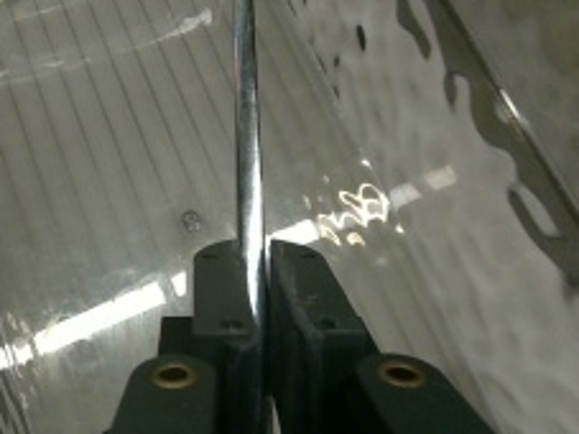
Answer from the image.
Prompt: Which one is closer up, the spot at pixel x=75, y=21 or the spot at pixel x=549, y=223?
Response: spot at pixel x=549, y=223

Prompt: The spot at pixel x=529, y=220 vs the spot at pixel x=29, y=26: is the first one farther from the camera? Write 1 for yes and 0 for no.
Response: 0

Prompt: What's the range from the camera to the spot at pixel x=87, y=52 (m)? Digits only.
Response: 0.215

